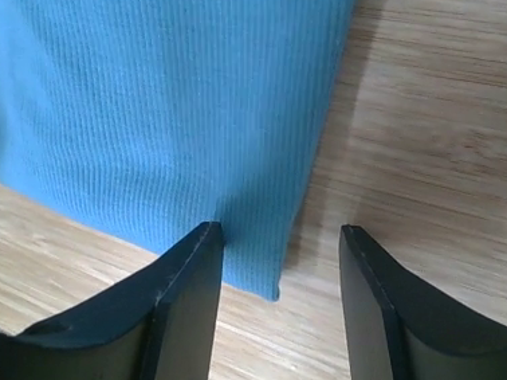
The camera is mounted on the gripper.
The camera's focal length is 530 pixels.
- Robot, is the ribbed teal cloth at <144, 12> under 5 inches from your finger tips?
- Yes
